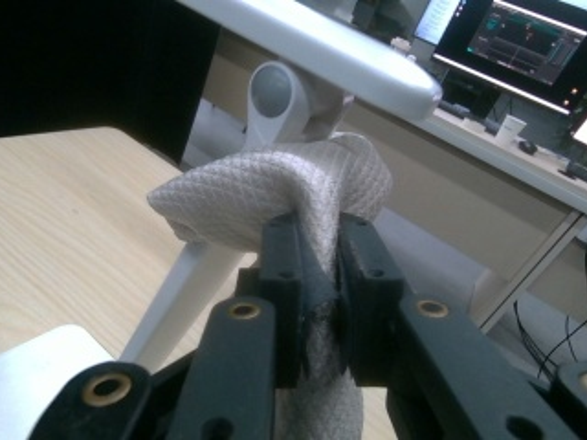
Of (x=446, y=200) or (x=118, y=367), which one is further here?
(x=446, y=200)

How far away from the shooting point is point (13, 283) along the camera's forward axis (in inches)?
14.23

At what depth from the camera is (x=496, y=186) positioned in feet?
4.887

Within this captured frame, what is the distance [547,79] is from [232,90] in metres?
1.350

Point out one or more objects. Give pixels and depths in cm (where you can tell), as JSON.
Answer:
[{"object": "cloth", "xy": [285, 197], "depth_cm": 9.8}, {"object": "top hinge", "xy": [279, 90]}]

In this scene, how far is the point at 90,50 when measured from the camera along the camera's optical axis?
108.4 centimetres

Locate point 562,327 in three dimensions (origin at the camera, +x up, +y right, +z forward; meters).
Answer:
(-0.544, 1.359, 2.060)

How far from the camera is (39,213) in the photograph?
1.469 feet

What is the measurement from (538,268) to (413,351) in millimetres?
1697

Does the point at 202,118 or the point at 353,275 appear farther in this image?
the point at 202,118

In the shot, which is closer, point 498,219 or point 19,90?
point 19,90

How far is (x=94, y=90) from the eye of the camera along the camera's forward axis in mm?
1156

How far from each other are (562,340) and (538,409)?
2349mm

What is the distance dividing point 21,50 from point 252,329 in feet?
3.872

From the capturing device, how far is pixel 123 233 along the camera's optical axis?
1.561 feet

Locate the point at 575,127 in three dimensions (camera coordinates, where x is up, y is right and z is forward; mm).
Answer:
(379, 1147, 1661)

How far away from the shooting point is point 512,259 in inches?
61.41

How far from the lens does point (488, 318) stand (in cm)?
167.3
